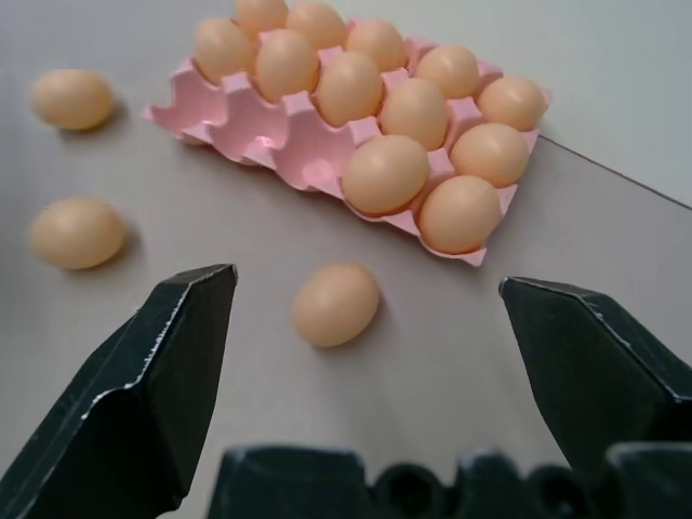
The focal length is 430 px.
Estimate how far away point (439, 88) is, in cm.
26.1
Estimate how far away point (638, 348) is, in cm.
6.3
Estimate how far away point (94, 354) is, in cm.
6.1
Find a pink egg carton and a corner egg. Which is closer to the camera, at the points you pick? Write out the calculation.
Pink egg carton: pixel (284, 137), depth: about 26.5 cm
Corner egg: pixel (460, 213), depth: about 22.3 cm
Comparison: 22.3 < 26.5
Answer: corner egg
